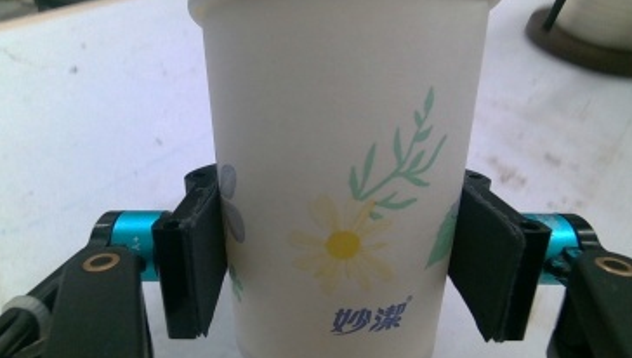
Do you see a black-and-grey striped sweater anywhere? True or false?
false
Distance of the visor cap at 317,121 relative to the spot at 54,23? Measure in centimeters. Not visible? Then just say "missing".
missing
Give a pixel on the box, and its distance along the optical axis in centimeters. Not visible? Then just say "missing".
missing
